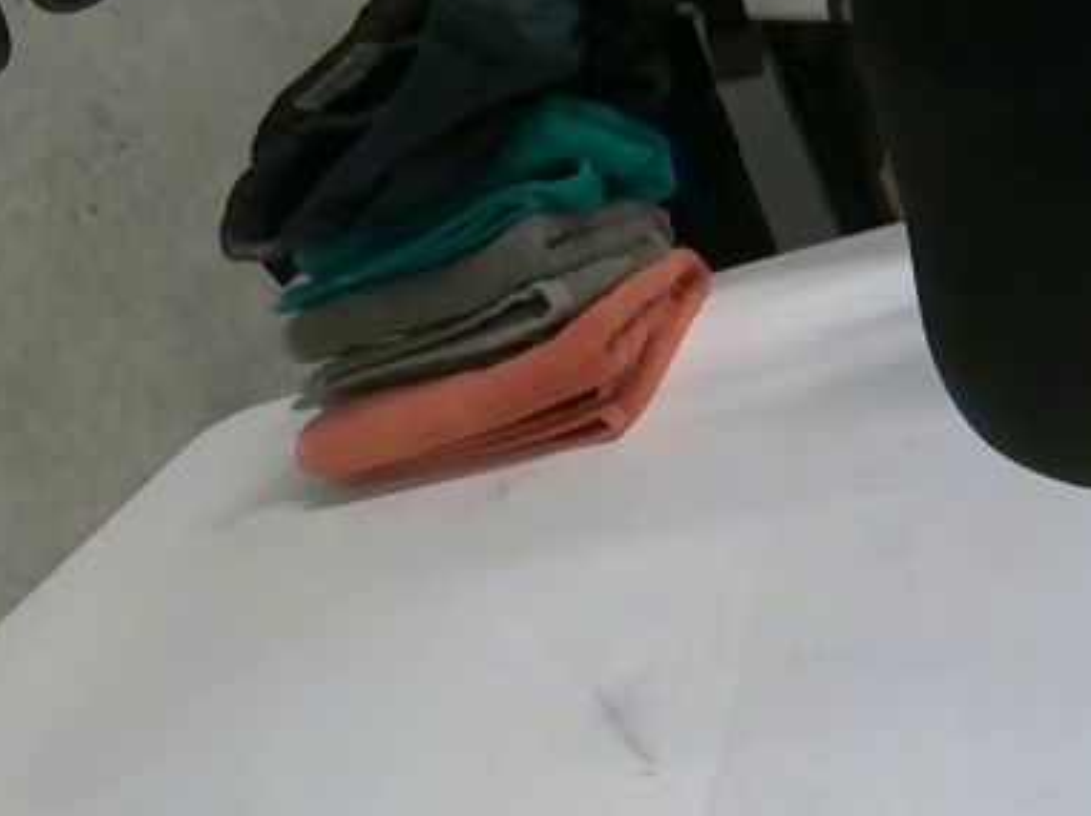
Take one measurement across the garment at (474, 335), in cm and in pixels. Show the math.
Actual size: about 20.0 cm
Edges: (310, 400), (633, 274)
Size in pixels = sqrt((633 - 310)^2 + (400 - 274)^2) = 347 px
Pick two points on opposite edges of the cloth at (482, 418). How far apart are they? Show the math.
Actual size: about 22.0 cm
Edges: (339, 483), (689, 325)
Size in pixels = sqrt((689 - 339)^2 + (483 - 325)^2) = 384 px
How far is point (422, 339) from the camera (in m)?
0.61
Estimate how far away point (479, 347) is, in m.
0.59
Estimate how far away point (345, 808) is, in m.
0.41
